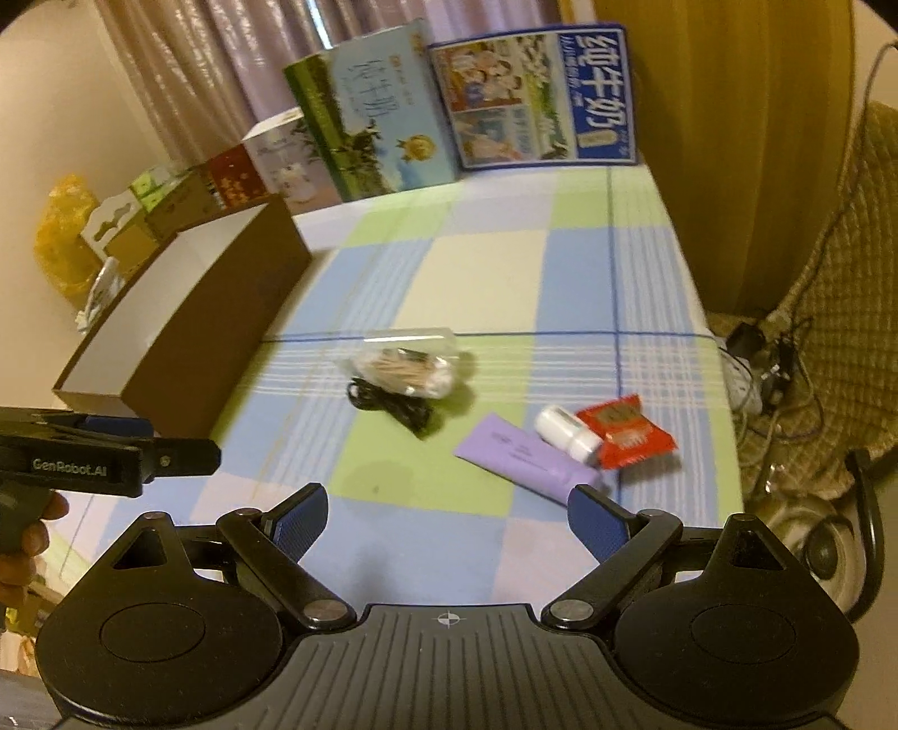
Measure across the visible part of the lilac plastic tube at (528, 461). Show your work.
Physical size ≈ 3.4 cm
Opposite edges: (518, 484), (539, 438)
Apparent size = √((539 − 518)² + (484 − 438)²) = 51 px
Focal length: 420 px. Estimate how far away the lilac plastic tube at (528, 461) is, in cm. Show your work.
Depth = focal length × physical size ÷ apparent size = 420 × 3.4 ÷ 51 = 28.0 cm
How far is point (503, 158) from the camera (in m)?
0.576
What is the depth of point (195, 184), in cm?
119.5
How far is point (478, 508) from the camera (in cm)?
28.2
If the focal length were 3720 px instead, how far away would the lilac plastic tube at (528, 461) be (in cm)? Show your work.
Depth = focal length × physical size ÷ apparent size = 3720 × 3.4 ÷ 51 = 248.0 cm
